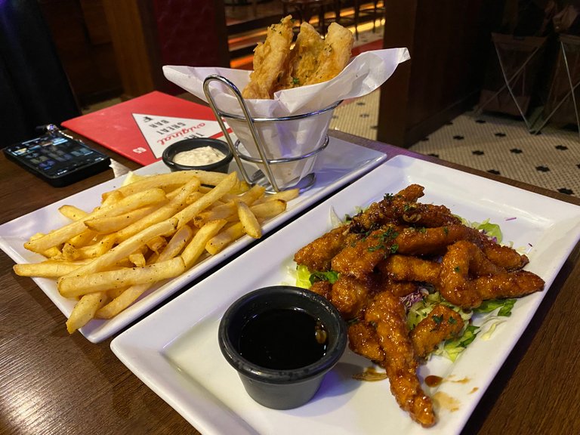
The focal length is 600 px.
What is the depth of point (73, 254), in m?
0.413
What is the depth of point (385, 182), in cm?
51.1
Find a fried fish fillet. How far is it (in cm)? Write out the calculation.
Location: (270, 60)
Opposite edges: (255, 98), (289, 15)
Size in the image = sqrt((289 - 255)^2 + (98 - 15)^2) = 90 px
Real size: about 7.0 cm
Depth = focal length * real size / size in the image = 600 * 7.0 / 90 = 46.7 cm
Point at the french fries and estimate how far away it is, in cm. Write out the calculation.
Location: (145, 236)
Opposite edges: (20, 275), (297, 191)
Size in the image = sqrt((297 - 20)^2 + (275 - 191)^2) = 289 px
Real size: about 20.2 cm
Depth = focal length * real size / size in the image = 600 * 20.2 / 289 = 41.9 cm
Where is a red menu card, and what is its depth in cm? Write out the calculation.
Location: (146, 125)
Opposite edges: (64, 127), (215, 121)
Size in the image = sqrt((215 - 64)^2 + (127 - 121)^2) = 151 px
Real size: about 15.6 cm
Depth = focal length * real size / size in the image = 600 * 15.6 / 151 = 62.0 cm
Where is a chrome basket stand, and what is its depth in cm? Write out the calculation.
Location: (257, 141)
Opposite edges: (203, 82), (309, 188)
Size in the image = sqrt((309 - 203)^2 + (188 - 82)^2) = 150 px
Real size: about 12.2 cm
Depth = focal length * real size / size in the image = 600 * 12.2 / 150 = 48.8 cm
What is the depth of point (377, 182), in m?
0.506
